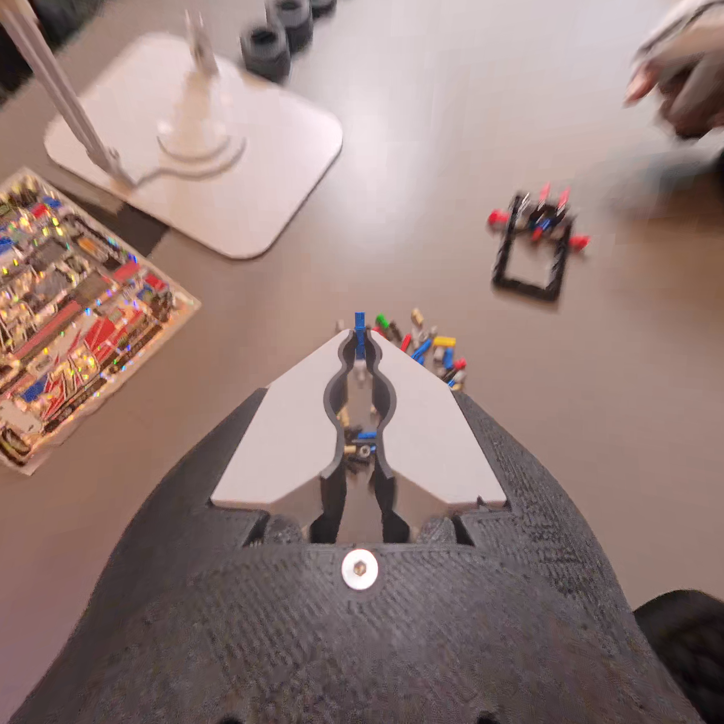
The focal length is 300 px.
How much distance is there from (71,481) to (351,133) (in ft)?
1.189

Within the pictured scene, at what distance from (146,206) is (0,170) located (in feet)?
0.441

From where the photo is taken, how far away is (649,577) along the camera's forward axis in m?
0.212

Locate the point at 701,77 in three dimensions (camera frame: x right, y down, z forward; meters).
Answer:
(0.227, -0.190, 0.203)

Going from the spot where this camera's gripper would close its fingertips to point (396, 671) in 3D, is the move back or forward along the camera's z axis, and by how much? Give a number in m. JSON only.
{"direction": "back", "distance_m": 0.112}

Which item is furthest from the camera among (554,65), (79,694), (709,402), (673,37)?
(554,65)

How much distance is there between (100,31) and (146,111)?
0.400 ft

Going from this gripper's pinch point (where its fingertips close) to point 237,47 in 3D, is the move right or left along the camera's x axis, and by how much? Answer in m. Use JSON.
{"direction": "left", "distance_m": 0.125}

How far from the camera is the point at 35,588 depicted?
0.193 metres

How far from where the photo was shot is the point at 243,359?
0.235 m

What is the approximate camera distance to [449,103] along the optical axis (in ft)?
0.987

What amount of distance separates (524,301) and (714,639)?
248 millimetres

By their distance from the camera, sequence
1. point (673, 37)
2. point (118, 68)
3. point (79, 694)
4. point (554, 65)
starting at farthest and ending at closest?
point (554, 65) > point (118, 68) > point (673, 37) > point (79, 694)

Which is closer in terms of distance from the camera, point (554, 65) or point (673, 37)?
point (673, 37)

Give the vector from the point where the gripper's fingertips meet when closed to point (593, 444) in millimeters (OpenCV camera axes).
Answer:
(177, 78, 79)

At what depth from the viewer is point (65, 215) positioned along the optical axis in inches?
10.01

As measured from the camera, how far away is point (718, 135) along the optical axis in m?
0.307

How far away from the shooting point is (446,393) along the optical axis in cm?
9.5

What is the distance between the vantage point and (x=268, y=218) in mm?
260

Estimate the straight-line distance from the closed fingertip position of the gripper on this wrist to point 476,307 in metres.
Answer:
0.143

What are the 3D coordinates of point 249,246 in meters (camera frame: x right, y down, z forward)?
(-0.094, -0.096, 0.253)

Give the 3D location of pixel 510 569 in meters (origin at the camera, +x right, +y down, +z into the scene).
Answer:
(0.025, 0.034, 0.050)

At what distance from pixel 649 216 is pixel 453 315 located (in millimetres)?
216

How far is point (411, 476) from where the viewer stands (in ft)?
0.228

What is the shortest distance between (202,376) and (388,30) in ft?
1.307

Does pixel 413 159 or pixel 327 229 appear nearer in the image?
pixel 327 229

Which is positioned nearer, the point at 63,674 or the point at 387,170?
the point at 63,674
